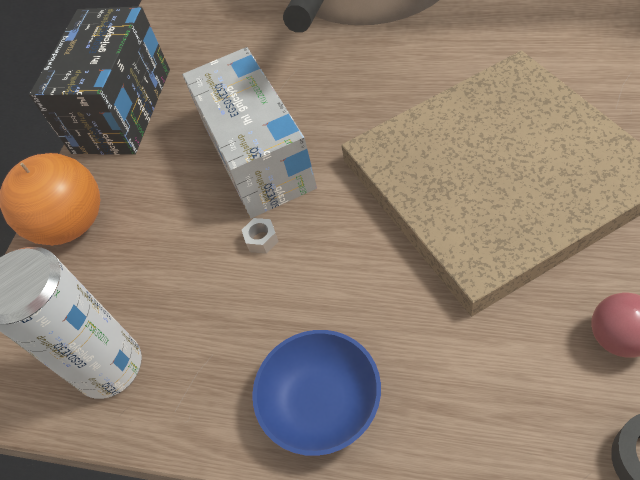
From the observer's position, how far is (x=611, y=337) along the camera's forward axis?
0.397m

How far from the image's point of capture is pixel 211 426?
1.431 feet

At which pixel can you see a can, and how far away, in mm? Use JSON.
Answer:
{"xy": [64, 324], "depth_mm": 377}

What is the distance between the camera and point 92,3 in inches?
96.21

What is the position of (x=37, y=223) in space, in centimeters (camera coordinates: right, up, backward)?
(-22.9, 1.3, -50.0)

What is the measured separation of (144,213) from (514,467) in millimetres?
368

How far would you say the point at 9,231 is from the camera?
6.005 feet

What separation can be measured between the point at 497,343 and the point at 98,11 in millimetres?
485

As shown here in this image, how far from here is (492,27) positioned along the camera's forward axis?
625 millimetres

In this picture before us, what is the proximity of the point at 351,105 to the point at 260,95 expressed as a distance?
108 mm

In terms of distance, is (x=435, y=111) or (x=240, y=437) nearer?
(x=240, y=437)

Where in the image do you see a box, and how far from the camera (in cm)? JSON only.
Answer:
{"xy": [102, 81], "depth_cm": 54.3}

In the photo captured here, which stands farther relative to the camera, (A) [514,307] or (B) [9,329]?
(A) [514,307]

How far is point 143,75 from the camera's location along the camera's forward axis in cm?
60.8

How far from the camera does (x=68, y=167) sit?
514 mm

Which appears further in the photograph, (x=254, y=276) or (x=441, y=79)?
(x=441, y=79)

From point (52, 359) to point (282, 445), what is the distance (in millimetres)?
158

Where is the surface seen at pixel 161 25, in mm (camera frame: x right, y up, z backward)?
(-184, 248, -713)

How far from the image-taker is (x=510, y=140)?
1.671ft
